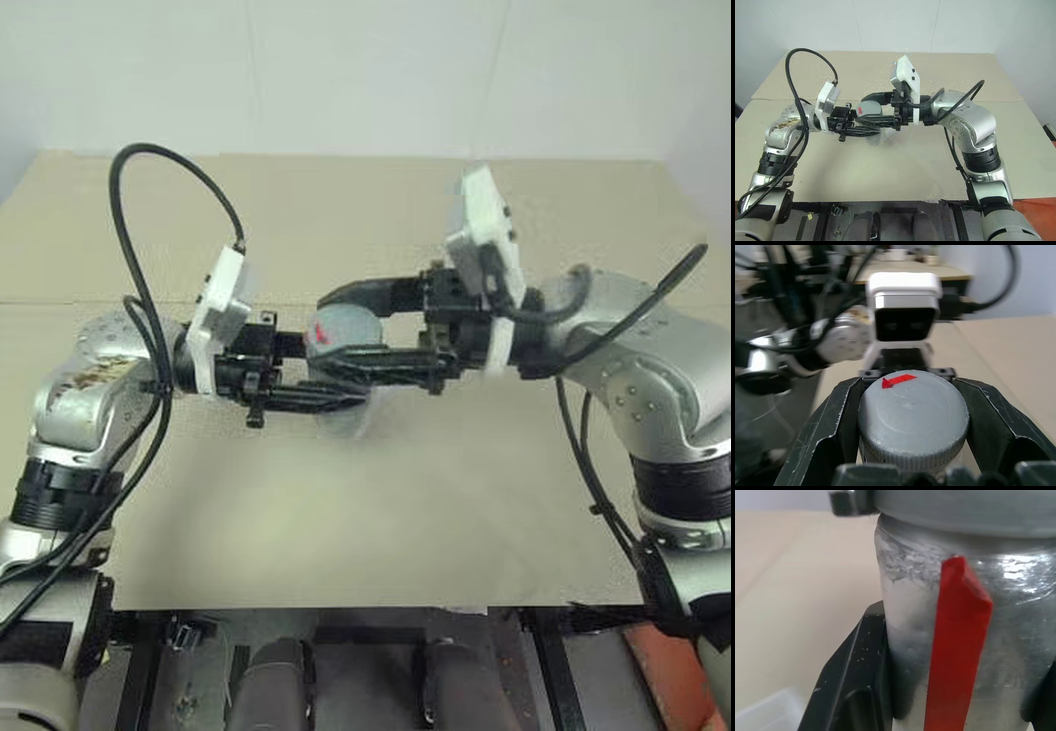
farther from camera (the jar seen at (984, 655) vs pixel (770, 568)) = pixel (770, 568)
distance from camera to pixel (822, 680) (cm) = 6.4
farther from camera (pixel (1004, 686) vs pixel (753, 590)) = pixel (753, 590)
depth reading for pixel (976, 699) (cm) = 6.3
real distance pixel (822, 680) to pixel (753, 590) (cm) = 39.5
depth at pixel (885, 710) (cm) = 6.9
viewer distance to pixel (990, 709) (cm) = 6.5
